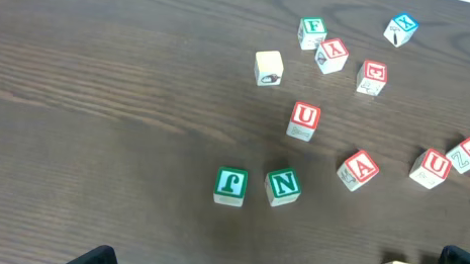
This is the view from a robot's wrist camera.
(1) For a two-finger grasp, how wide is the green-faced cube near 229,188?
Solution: 2.9 cm
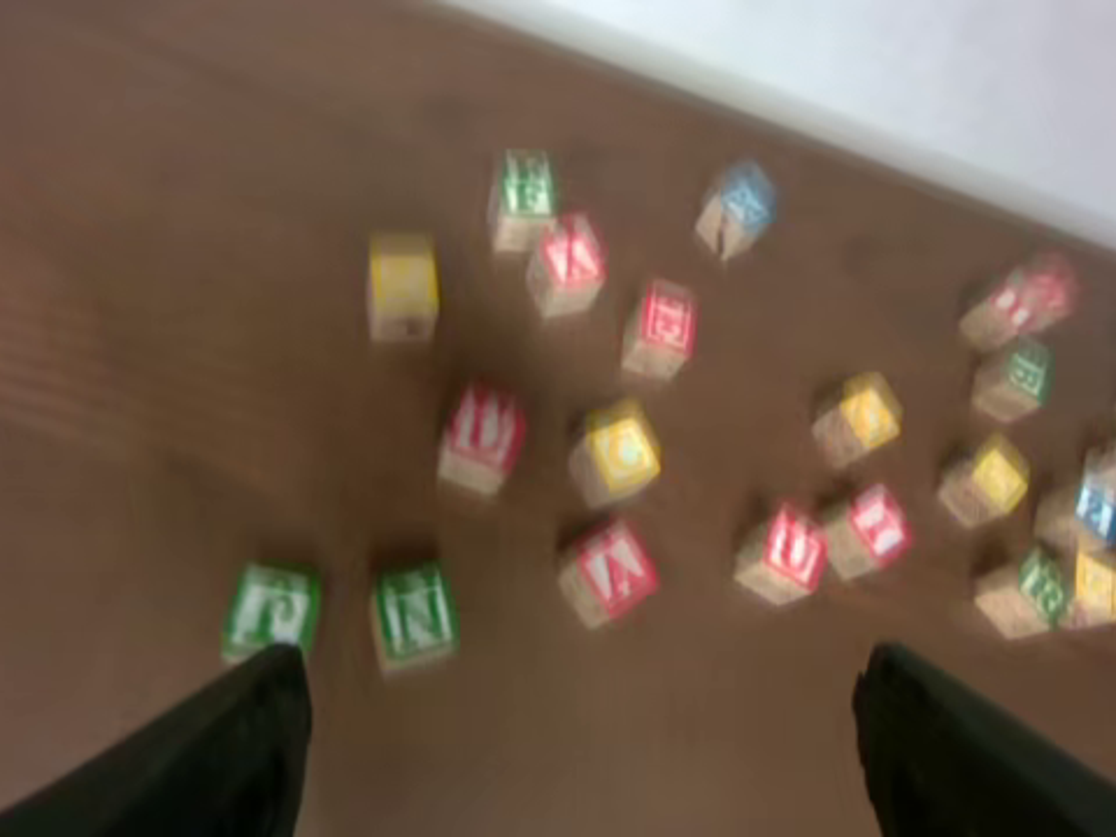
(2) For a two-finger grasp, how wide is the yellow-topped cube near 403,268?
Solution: 3.1 cm
